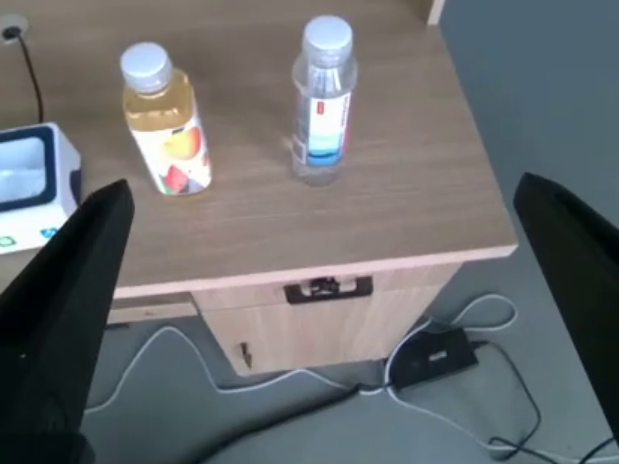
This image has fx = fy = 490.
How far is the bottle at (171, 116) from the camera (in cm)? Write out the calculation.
Real size ≈ 6.1 cm
Endpoints: (130, 127), (196, 110)
Size in the image = √((196 - 130)² + (127 - 110)²) = 68 px
Depth = focal length × real size / size in the image = 490 × 6.1 / 68 = 44.0 cm
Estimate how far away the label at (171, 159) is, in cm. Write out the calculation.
Real size ≈ 5.9 cm
Endpoints: (148, 166), (205, 149)
Size in the image = √((205 - 148)² + (166 - 149)²) = 59 px
Depth = focal length × real size / size in the image = 490 × 5.9 / 59 = 49.0 cm
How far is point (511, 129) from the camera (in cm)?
156.0
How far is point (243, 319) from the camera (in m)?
0.672
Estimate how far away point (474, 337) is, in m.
1.251
